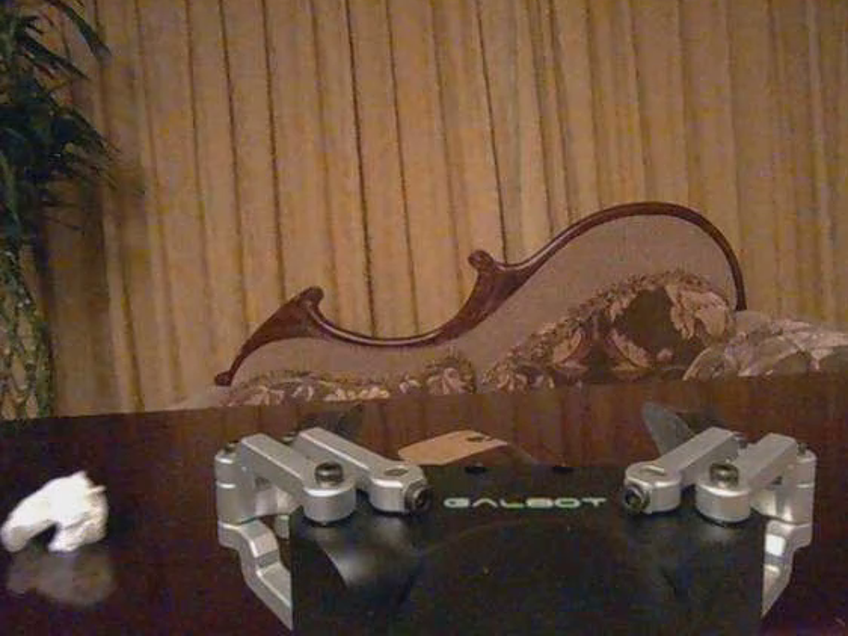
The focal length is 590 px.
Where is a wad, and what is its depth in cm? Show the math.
Location: (59, 511)
Edge pixels: (42, 485), (64, 552)
Size in the image = √((64 − 42)² + (552 − 485)²) = 71 px
True size ≈ 4.7 cm
Distance from the camera = focal length × true size / size in the image = 590 × 4.7 / 71 = 39.1 cm
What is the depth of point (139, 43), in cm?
243.0
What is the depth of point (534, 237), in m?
2.354
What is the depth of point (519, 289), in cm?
187.2
